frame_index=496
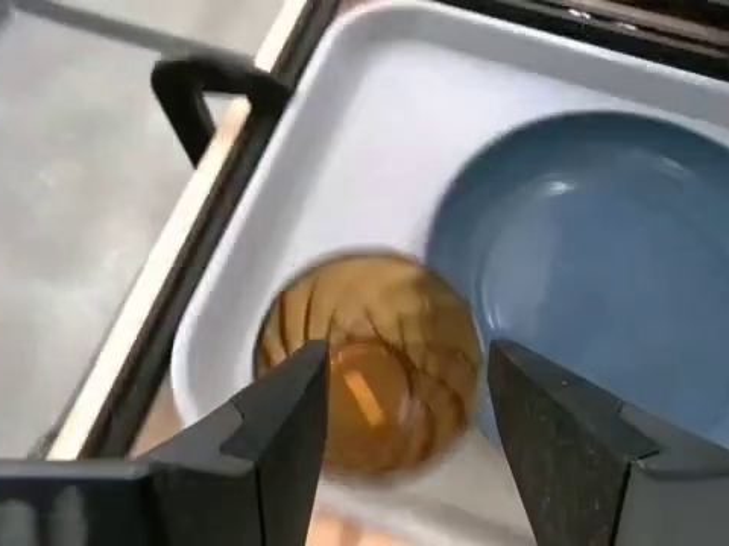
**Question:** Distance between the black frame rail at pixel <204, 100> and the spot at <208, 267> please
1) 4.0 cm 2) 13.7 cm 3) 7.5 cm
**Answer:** 2

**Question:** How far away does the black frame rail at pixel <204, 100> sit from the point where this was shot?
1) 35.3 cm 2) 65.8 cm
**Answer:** 1

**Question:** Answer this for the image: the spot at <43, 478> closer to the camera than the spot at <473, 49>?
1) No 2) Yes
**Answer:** 2

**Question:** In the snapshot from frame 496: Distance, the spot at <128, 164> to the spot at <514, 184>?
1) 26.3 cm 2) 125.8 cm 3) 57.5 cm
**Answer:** 2

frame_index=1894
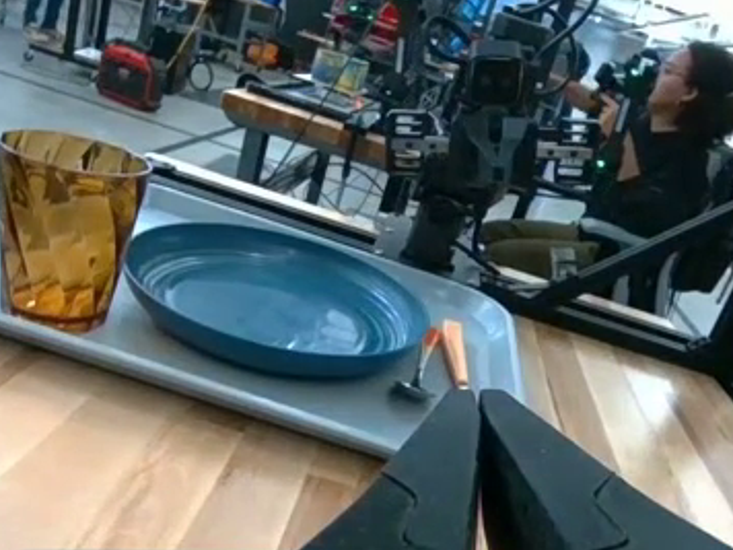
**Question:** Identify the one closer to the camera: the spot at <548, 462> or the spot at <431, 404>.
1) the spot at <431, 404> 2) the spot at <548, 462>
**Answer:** 2

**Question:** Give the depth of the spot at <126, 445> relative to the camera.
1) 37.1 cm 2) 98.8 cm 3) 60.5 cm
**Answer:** 1

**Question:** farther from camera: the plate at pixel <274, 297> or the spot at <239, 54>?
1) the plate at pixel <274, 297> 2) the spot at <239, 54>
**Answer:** 2

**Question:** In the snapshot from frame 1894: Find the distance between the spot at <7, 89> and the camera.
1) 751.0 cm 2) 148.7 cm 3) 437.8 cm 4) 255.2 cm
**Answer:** 3

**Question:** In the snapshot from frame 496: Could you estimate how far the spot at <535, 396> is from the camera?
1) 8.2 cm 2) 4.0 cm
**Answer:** 1

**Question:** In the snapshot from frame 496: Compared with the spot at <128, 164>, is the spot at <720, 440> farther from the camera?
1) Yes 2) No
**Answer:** 2

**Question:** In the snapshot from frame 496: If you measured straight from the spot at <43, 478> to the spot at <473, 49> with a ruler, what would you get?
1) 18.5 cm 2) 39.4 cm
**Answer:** 2

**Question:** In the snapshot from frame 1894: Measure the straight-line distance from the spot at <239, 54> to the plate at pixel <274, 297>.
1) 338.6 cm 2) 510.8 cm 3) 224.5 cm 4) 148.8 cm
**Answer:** 2

